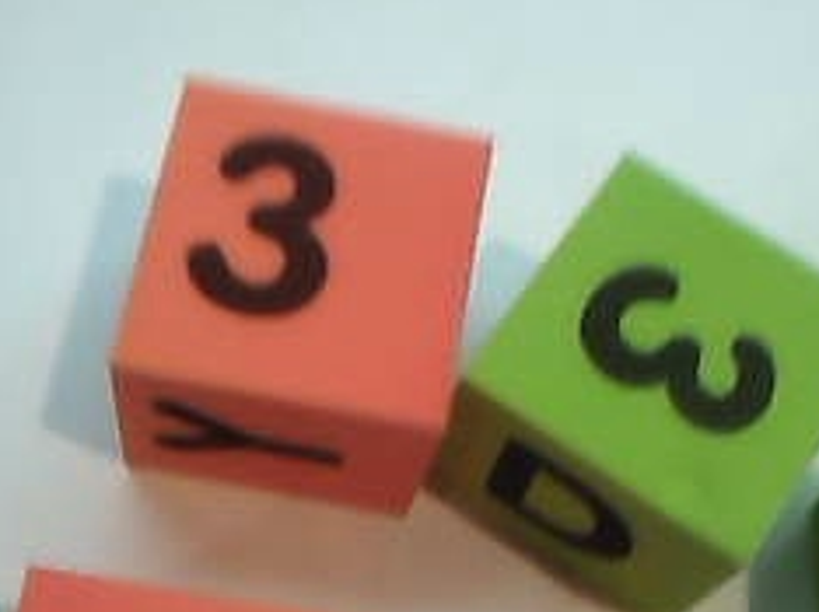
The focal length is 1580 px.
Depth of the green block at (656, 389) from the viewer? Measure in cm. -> 23.8 cm
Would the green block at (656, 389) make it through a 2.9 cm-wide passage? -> No
